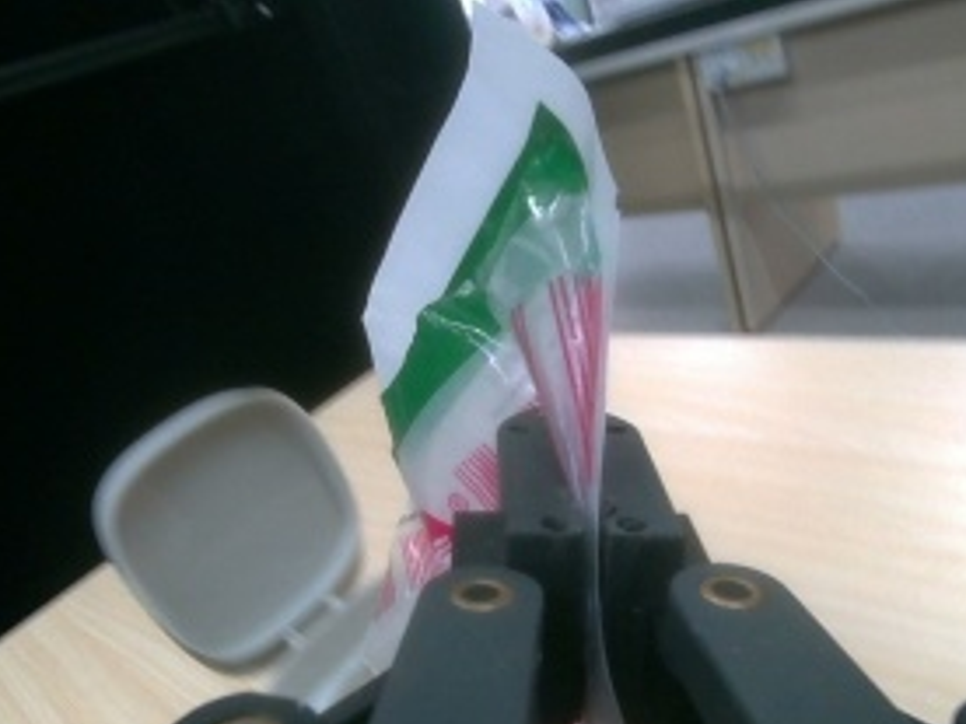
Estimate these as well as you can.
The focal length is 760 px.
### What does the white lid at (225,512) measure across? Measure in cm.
7.3

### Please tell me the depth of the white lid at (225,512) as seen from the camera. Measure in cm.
23.8

